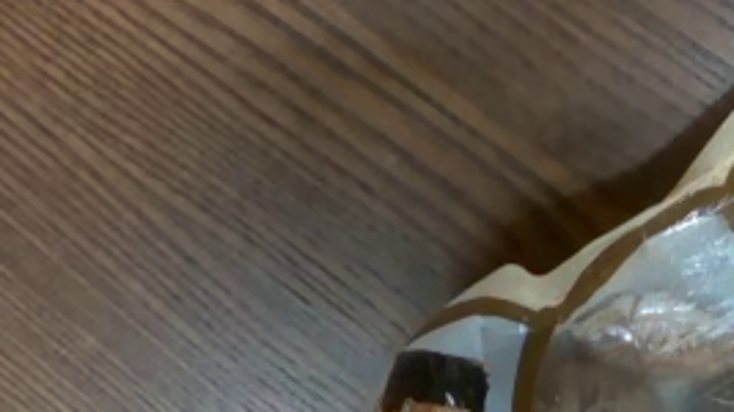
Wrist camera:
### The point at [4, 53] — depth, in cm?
about 25.2 cm

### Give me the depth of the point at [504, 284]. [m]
about 0.205 m

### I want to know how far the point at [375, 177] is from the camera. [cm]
about 23.1 cm

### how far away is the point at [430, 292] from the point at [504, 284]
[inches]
about 1.3 in

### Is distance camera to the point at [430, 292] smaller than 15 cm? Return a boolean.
false

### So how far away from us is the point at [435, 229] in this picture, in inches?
about 9.1 in

